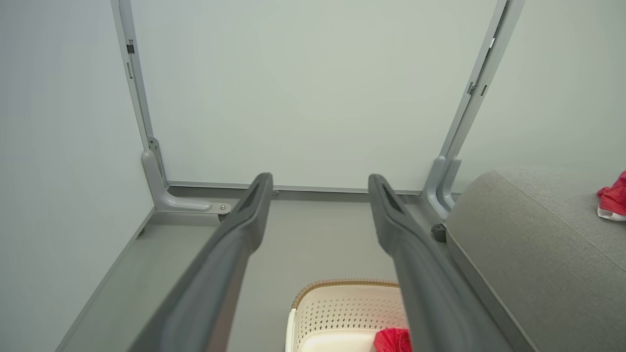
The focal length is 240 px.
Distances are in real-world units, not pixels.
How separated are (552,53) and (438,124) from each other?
1.325ft

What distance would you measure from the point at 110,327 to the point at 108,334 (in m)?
0.015

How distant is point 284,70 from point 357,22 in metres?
0.228

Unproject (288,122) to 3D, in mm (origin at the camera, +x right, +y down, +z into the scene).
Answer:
(-73, -141, 732)

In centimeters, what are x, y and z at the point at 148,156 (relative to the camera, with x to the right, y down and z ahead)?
(-41.9, -3.2, 60.1)

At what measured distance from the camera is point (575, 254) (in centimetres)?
38.8

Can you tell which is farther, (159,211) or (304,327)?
(159,211)

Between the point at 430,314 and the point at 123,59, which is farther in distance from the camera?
the point at 123,59

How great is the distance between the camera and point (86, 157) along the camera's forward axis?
0.416m

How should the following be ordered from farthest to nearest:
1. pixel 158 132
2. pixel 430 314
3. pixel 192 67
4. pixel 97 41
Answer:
pixel 158 132, pixel 192 67, pixel 97 41, pixel 430 314

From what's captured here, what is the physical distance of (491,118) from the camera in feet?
2.627

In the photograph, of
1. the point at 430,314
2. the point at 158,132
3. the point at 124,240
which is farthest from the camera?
the point at 158,132

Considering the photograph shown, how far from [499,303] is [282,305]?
19.27 inches

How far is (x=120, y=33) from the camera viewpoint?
47.6 centimetres

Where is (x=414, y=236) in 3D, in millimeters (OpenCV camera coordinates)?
(31, 20, 71)

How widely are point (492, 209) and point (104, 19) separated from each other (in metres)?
0.911

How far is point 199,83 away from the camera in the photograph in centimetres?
64.8

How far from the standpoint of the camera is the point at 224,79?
65.0 centimetres

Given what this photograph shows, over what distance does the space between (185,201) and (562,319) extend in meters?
0.882

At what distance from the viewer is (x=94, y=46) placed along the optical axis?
408mm

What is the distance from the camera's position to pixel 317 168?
82.6 cm

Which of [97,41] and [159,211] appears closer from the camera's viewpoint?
[97,41]

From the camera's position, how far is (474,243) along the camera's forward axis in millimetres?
587
